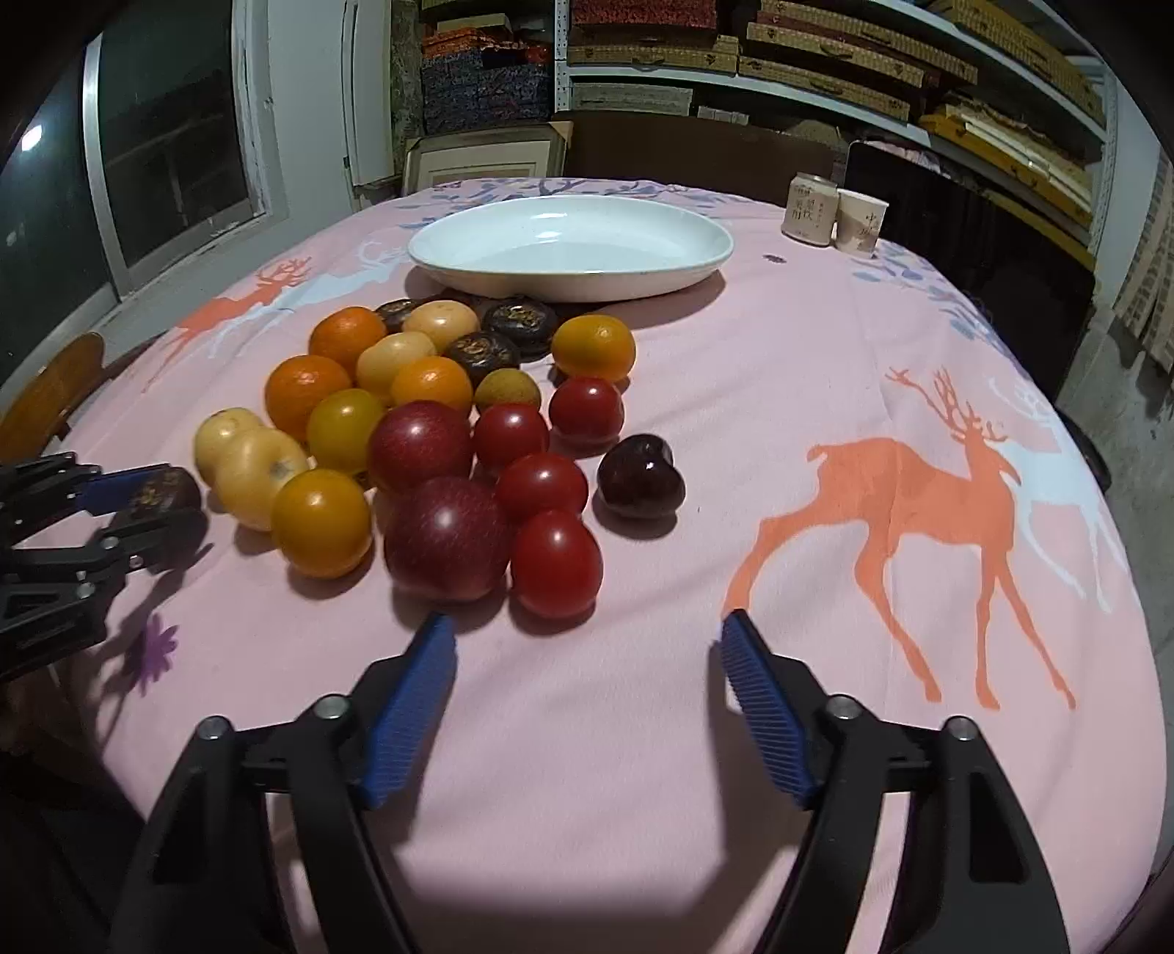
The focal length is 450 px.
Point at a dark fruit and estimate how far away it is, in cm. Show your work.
Pixel: (642, 485)
Edges: (621, 440), (654, 517)
Apparent size = √((654 − 621)² + (517 − 440)²) = 84 px
True size ≈ 3.0 cm
Depth = focal length × true size / apparent size = 450 × 3.0 / 84 = 16.1 cm
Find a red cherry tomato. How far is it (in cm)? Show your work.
Pixel: (556, 564)
Edges: (556, 511), (556, 618)
Apparent size = 618 − 511 = 107 px
True size ≈ 3.1 cm
Depth = focal length × true size / apparent size = 450 × 3.1 / 107 = 13.0 cm
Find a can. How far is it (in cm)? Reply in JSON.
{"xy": [813, 197], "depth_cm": 40.4}
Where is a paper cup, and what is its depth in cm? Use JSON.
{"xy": [862, 213], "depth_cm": 39.9}
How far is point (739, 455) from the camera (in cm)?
18.5
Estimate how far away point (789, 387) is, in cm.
22.1
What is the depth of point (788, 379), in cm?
22.7
